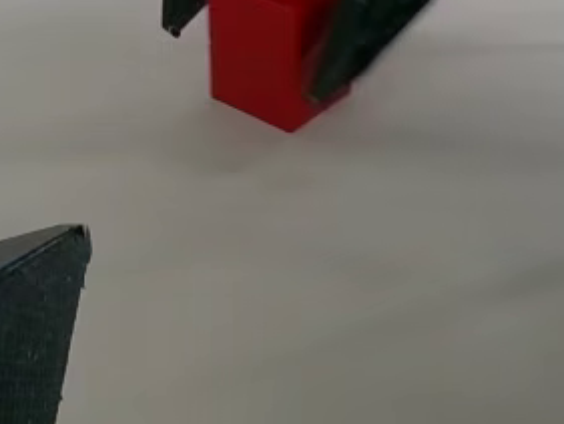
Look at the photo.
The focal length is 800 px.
Question: Distance from camera to pixel (185, 153): does it exceed 11 centimetres? Reply YES or NO.
Answer: YES

Question: Distance from camera to pixel (298, 37): does it exceed 30 centimetres? Reply YES or NO.
Answer: NO

Question: Distance from camera to pixel (466, 298): does it exceed 9 centimetres? Reply YES or NO.
Answer: YES

Question: Distance from camera to pixel (31, 390): does it exceed 5.4 centimetres? Reply YES or NO.
Answer: YES

Question: Distance from camera to pixel (11, 258): does it exceed 20 centimetres? Reply YES or NO.
Answer: NO

Question: Distance from camera to pixel (255, 161): does it exceed 10 centimetres? Reply YES or NO.
Answer: YES

Question: How far is pixel (23, 360) from me, looking through this camera in cm? Roughly is fine.
Answer: Roughly 8 centimetres.

